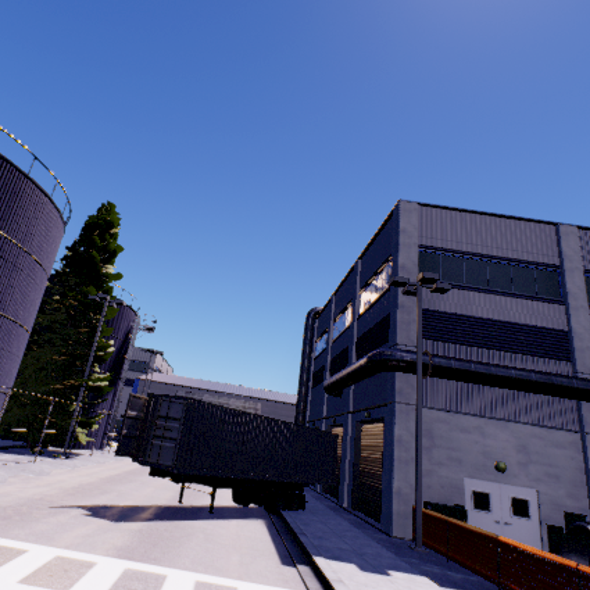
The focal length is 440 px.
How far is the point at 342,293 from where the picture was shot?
3555 cm

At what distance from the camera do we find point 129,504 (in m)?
15.7

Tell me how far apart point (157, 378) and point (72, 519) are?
5780cm

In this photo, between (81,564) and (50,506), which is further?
(50,506)

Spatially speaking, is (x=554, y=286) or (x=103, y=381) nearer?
(x=554, y=286)

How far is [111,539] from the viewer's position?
1078cm

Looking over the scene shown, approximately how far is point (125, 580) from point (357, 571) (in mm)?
5607

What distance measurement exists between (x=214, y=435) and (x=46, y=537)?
7143 millimetres

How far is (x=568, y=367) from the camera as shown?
72.3 ft

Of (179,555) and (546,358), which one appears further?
(546,358)

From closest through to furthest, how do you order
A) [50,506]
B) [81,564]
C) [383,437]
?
[81,564] → [50,506] → [383,437]

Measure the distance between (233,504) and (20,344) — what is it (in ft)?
41.8

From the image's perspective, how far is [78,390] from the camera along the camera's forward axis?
28.9m

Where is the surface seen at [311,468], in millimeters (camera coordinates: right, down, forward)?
(616, 8029, 21745)

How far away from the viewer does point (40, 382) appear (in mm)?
27154

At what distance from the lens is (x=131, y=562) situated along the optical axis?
30.5 ft

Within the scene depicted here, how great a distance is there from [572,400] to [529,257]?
22.2 feet

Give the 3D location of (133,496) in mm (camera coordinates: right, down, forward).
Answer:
(-6484, 7945, 17652)

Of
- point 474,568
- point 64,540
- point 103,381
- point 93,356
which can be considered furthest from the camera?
point 103,381

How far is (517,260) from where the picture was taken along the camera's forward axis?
23.4 m

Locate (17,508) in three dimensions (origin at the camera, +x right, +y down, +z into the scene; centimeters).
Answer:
(-770, 588, 1190)

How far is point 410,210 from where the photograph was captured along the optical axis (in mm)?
23213

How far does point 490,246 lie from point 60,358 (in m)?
26.1
